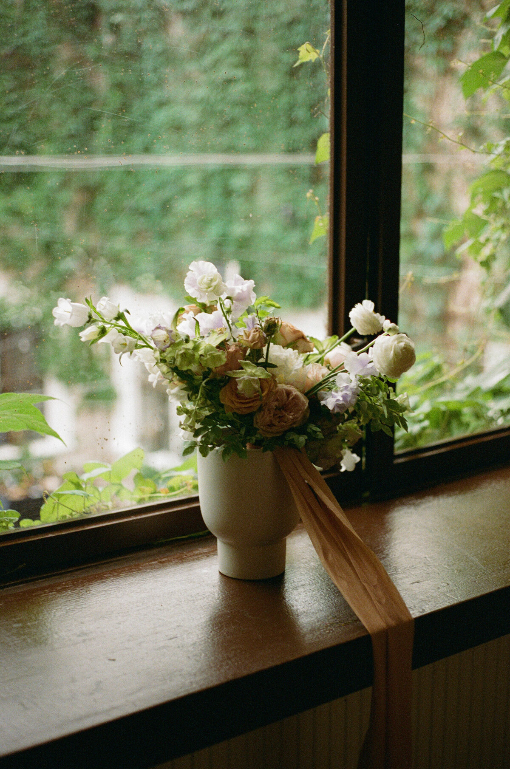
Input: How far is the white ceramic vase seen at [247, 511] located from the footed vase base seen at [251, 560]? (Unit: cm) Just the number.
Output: 9.9
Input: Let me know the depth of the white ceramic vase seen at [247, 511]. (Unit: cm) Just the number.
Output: 128.4
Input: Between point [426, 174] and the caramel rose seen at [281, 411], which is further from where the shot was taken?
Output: point [426, 174]
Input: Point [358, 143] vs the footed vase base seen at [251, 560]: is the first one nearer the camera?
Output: No
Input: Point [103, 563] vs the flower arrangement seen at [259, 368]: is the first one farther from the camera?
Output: Yes
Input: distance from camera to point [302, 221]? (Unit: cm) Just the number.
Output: 157.1
